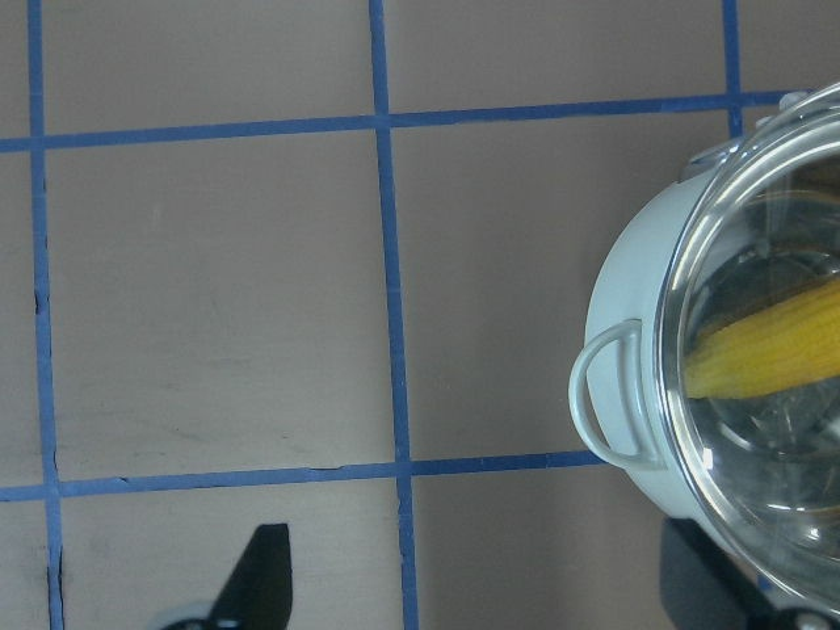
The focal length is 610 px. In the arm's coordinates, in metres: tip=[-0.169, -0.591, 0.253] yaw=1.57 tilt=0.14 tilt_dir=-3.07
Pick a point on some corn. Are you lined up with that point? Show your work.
Corn: pixel (780, 348)
Where the gripper would land: (446, 415)
Offset right in the picture ≈ 0.177 m
Offset up in the picture ≈ 0.045 m
Picture right, in the arm's axes = (cos(yaw), sin(yaw)) = (cos(1.57), sin(1.57)) = (0.001, 1.000)
Picture up, in the arm's axes = (-sin(yaw), cos(yaw)) = (-1.000, 0.001)
Move = offset right × picture right + offset up × picture up = 0.177 × (0.001, 1.000) + 0.045 × (-1.000, 0.001) = (-0.045, 0.177) m
Target = tip + move = (-0.169, -0.591) + (-0.045, 0.177) = (-0.214, -0.414) m
Length of the move = √((-0.045)² + 0.177²) = 0.183 m
Lined up (within 0.02 m)? 0.183 ≥ 0.02, so no
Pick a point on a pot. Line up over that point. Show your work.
Pot: pixel (739, 236)
Where the gripper would land: (446, 415)
Offset right in the picture ≈ 0.172 m
Offset up in the picture ≈ 0.111 m
Picture right, in the arm's axes = (cos(yaw), sin(yaw)) = (cos(1.57), sin(1.57)) = (0.001, 1.000)
Picture up, in the arm's axes = (-sin(yaw), cos(yaw)) = (-1.000, 0.001)
Move = offset right × picture right + offset up × picture up = 0.172 × (0.001, 1.000) + 0.111 × (-1.000, 0.001) = (-0.111, 0.172) m
Target = tip + move = (-0.169, -0.591) + (-0.111, 0.172) = (-0.280, -0.419) m
Length of the move = √((-0.111)² + 0.172²) = 0.205 m
Lined up already (within 0.02 m)? 0.205 ≥ 0.02, so no
